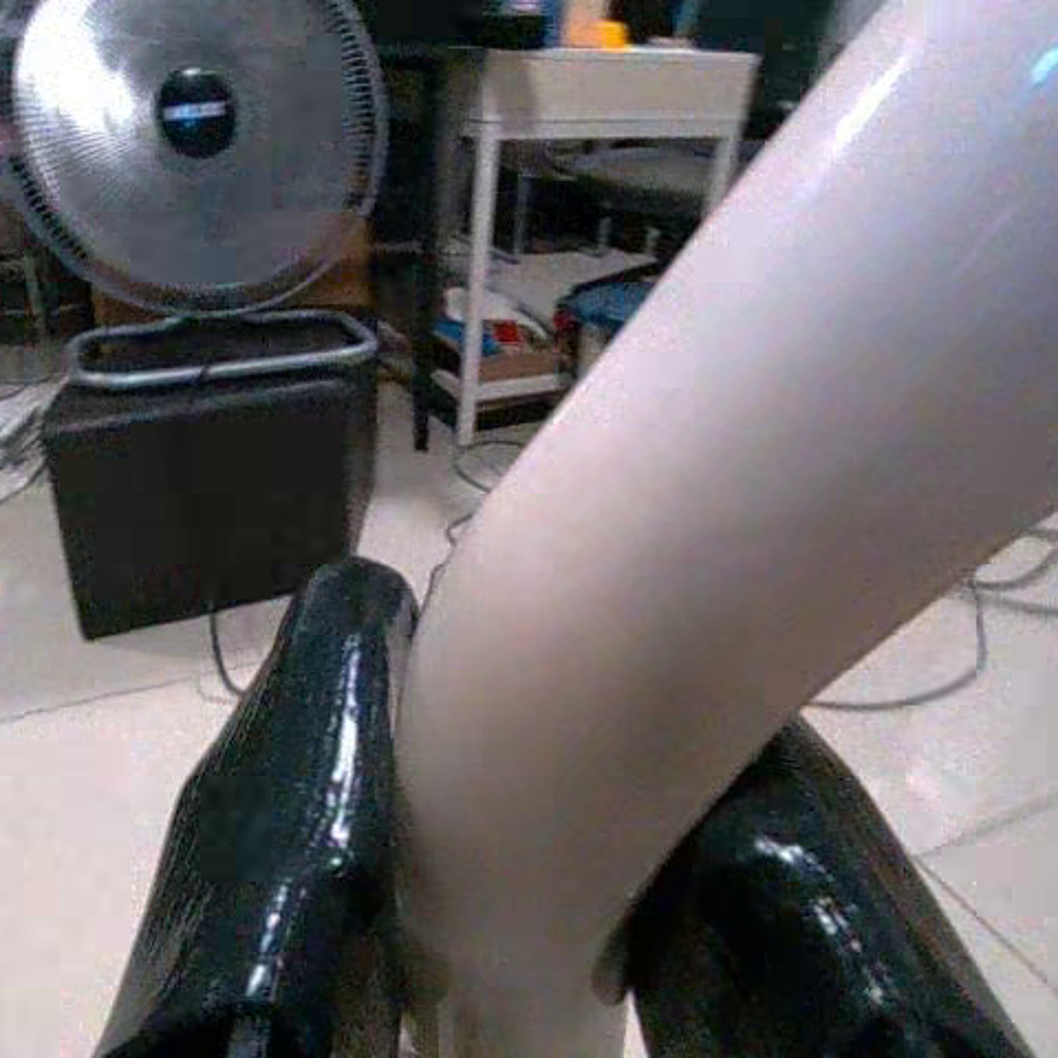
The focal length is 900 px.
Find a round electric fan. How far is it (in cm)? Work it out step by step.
Position in the image: (190, 146)
Opposite edges: (18, 193), (375, 193)
Span in the image = 375 - 18 = 357 px
True span ≈ 38.9 cm
Depth = focal length · true span / span in the image = 900 · 38.9 / 357 = 98.1 cm
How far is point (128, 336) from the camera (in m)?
1.132
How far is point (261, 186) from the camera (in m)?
0.998
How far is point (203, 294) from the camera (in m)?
1.031
